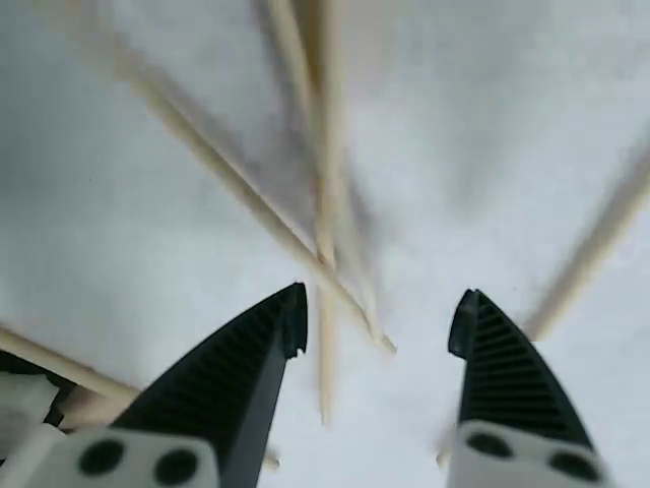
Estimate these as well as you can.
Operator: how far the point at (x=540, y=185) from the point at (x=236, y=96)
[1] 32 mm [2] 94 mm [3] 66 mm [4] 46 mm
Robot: [2]
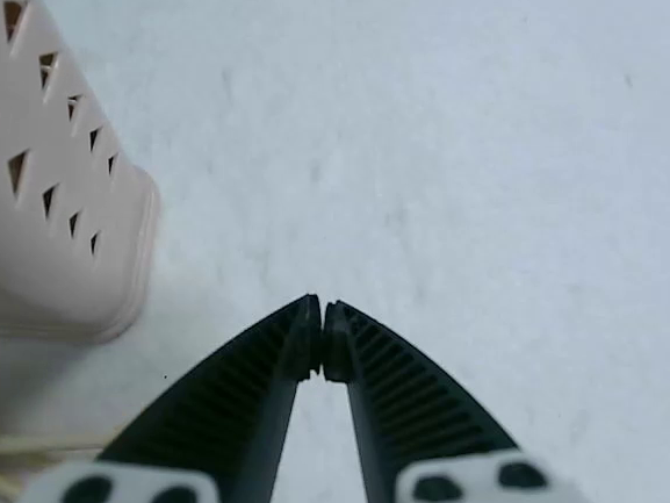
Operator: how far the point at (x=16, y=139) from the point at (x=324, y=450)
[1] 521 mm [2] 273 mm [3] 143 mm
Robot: [3]
